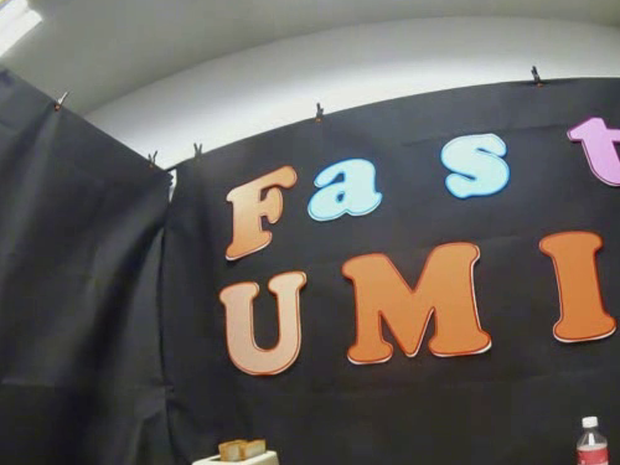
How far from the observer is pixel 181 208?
144.1 centimetres

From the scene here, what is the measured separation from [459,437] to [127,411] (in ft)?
2.978

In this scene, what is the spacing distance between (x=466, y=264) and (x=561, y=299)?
0.791ft

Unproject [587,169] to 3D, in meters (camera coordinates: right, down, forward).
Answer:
(0.690, -0.232, 0.875)

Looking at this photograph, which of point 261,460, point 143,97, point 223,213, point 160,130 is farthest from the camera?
point 143,97

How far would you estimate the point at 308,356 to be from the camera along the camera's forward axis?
38.11 inches

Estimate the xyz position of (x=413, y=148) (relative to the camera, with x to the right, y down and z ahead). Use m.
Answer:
(0.278, -0.284, 1.121)

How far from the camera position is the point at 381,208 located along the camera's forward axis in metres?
1.067

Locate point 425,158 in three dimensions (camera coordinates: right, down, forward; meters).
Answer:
(0.306, -0.246, 1.087)

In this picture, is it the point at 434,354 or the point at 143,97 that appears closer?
the point at 434,354

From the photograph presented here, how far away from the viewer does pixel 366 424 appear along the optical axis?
826mm

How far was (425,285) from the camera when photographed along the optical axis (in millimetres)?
917

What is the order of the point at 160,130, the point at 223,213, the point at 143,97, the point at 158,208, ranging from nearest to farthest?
the point at 223,213
the point at 158,208
the point at 160,130
the point at 143,97

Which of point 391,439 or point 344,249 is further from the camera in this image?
point 344,249

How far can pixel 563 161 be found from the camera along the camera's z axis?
0.912m

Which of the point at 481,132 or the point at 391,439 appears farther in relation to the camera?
the point at 481,132

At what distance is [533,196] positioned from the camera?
2.964 ft

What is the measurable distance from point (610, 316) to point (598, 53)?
155.7 centimetres

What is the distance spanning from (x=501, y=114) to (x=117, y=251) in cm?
126.1

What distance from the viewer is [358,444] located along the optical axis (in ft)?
2.662

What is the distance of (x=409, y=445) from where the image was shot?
29.91 inches

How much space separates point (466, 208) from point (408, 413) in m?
0.588

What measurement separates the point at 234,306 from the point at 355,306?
367mm
